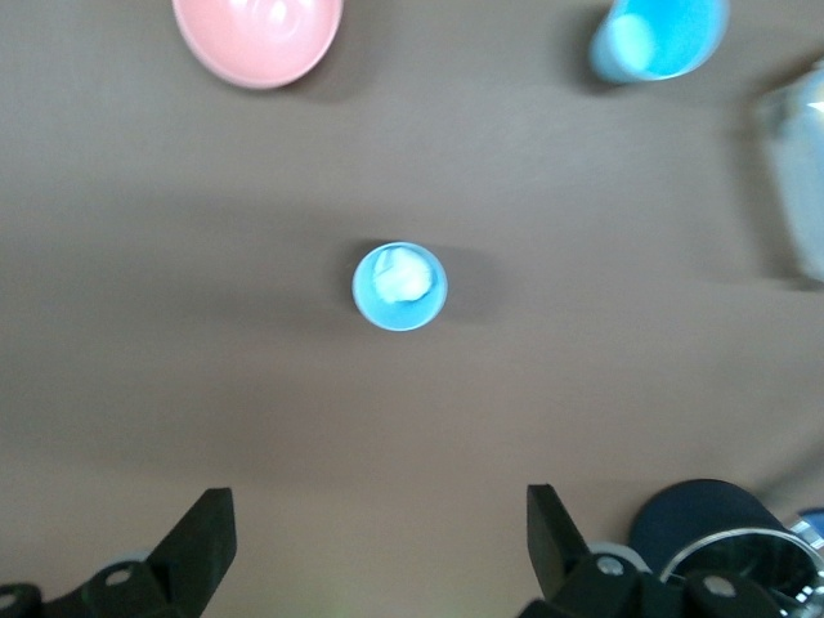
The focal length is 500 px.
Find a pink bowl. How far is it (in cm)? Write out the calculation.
Pixel: (255, 44)
Edges: (188, 44), (330, 44)
Apparent size = 330 - 188 = 142 px
Physical size ≈ 11.7 cm
Distance = focal length * physical size / apparent size = 500 * 11.7 / 142 = 41.2 cm
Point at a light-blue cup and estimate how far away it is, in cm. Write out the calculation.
Pixel: (395, 316)
Edges: (352, 293), (445, 280)
Apparent size = sqrt((445 - 352)^2 + (293 - 280)^2) = 94 px
Physical size ≈ 9.0 cm
Distance = focal length * physical size / apparent size = 500 * 9.0 / 94 = 47.9 cm
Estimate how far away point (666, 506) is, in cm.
54.3
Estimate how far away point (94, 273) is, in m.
0.52
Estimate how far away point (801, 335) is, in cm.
50.8
